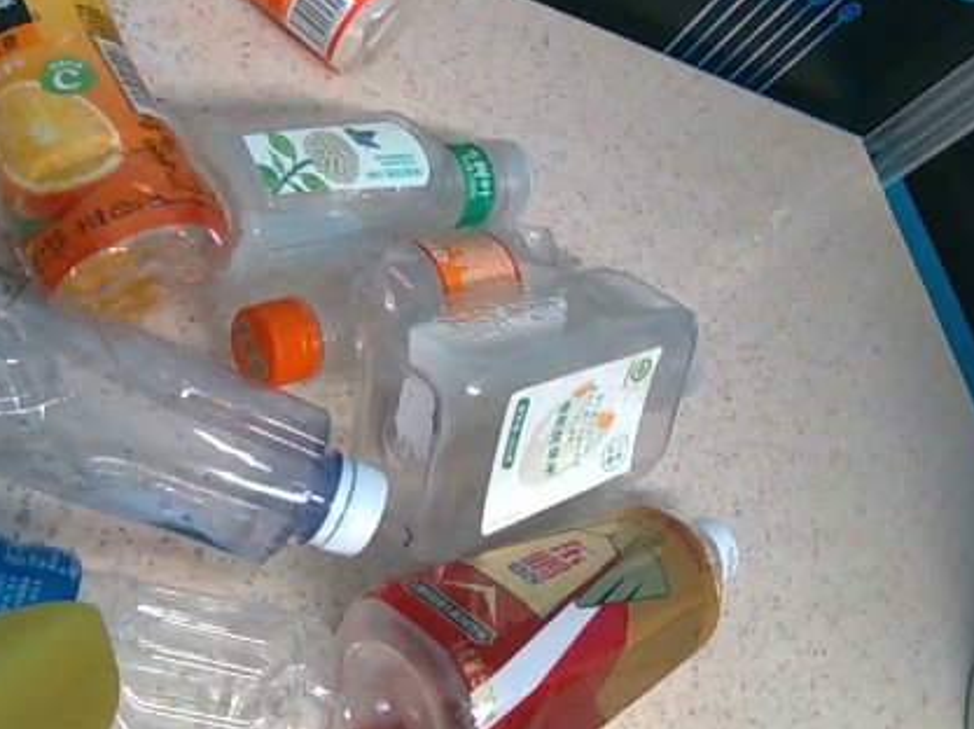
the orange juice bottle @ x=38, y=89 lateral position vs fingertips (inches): left: 6.6
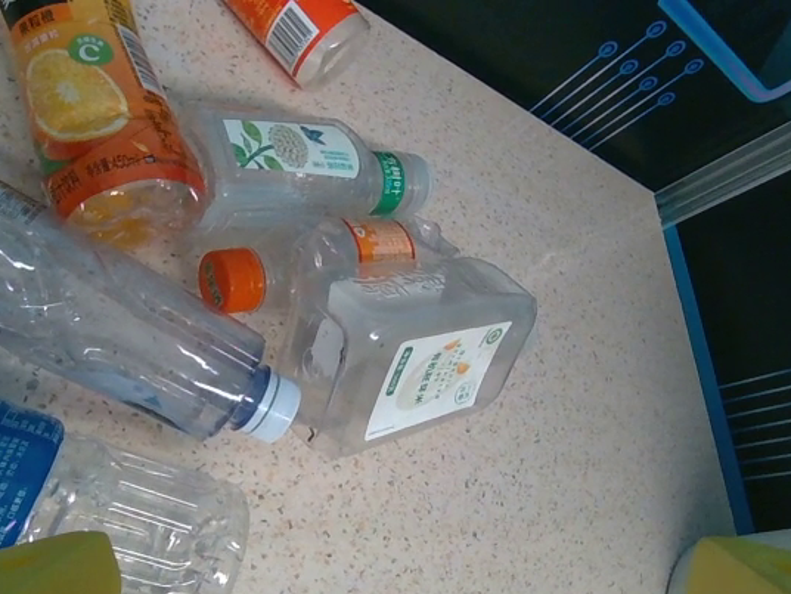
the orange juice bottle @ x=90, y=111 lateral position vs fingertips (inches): left: 4.9
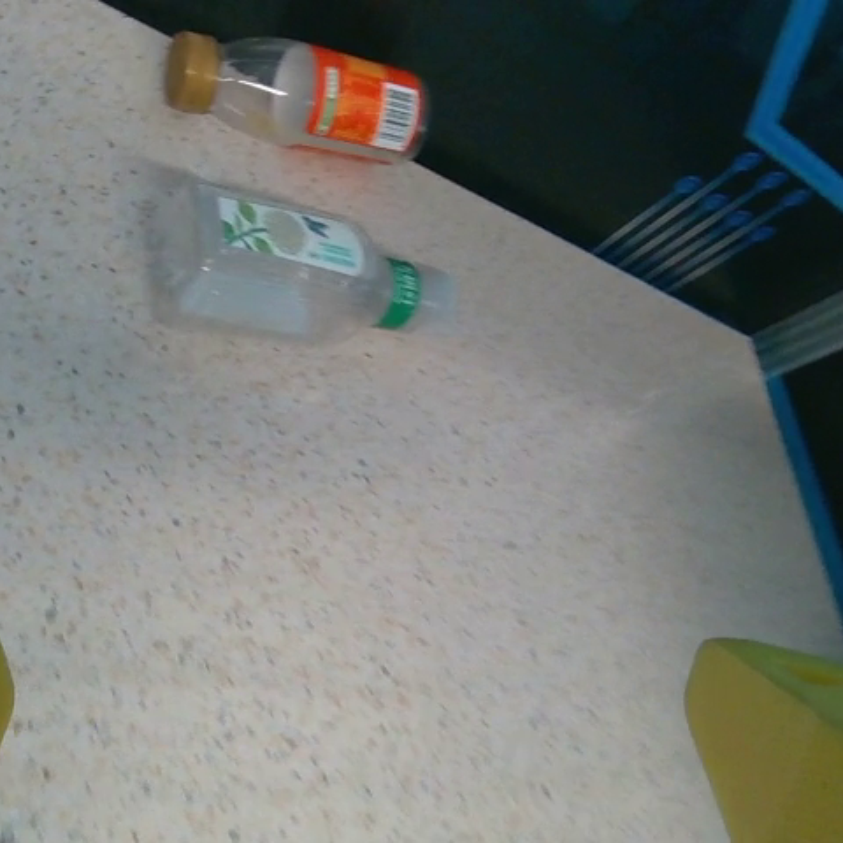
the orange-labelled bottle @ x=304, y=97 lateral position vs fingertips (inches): left: 1.0
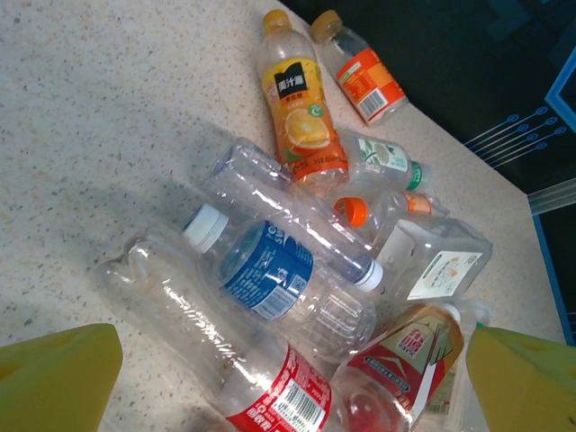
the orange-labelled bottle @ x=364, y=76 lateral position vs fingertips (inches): right: 3.4
